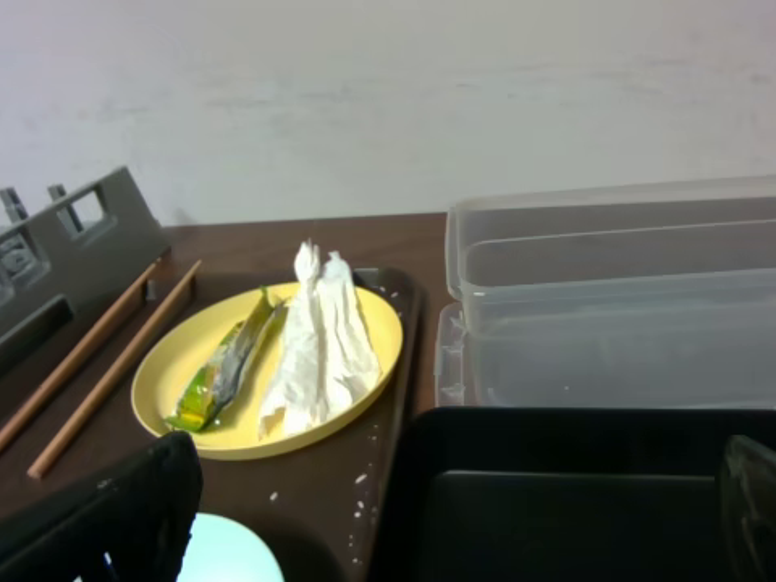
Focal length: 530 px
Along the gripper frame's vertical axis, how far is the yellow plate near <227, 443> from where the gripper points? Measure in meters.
down: 0.148 meters

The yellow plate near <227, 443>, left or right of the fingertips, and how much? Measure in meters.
left: 0.139 meters

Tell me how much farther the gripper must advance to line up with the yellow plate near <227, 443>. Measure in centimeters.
about 17.9 centimeters

